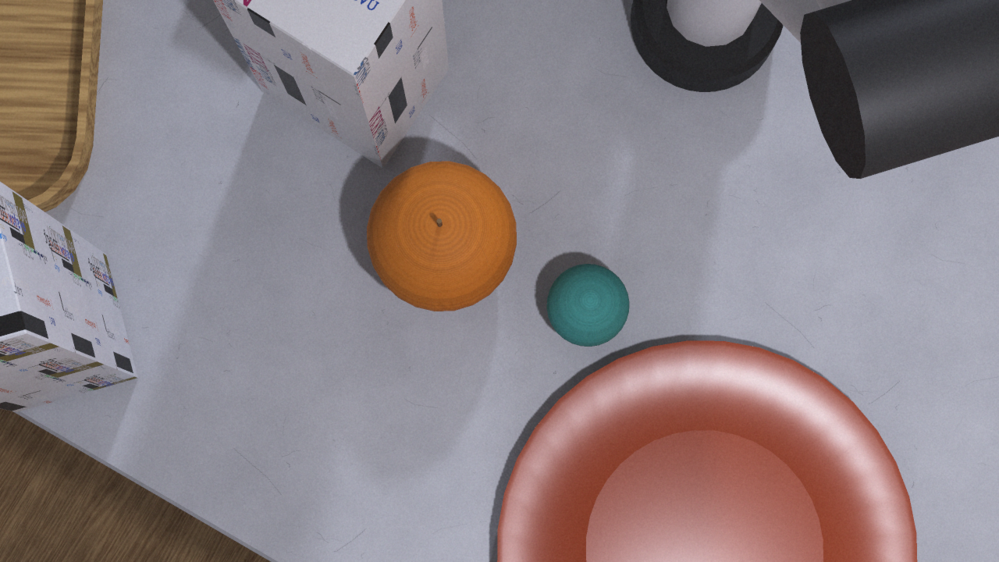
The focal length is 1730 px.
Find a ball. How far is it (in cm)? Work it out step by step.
Position in the image: (588, 305)
Edge pixels: (551, 286), (624, 323)
Size in the image = √((624 - 551)² + (323 - 286)²) = 82 px
Actual size ≈ 4.2 cm
Distance from the camera = focal length · actual size / size in the image = 1730 · 4.2 / 82 = 88.6 cm
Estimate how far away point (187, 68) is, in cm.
93.1
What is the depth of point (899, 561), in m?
0.88
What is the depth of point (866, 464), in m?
0.89
